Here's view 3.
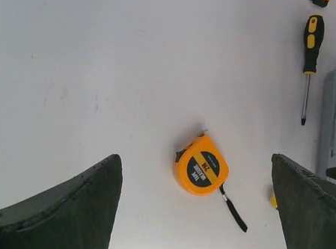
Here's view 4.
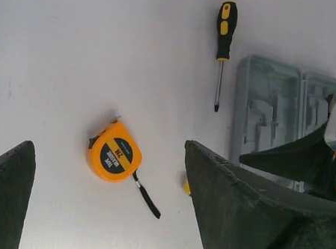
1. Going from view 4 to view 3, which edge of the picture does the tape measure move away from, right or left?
left
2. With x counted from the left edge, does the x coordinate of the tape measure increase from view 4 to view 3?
yes
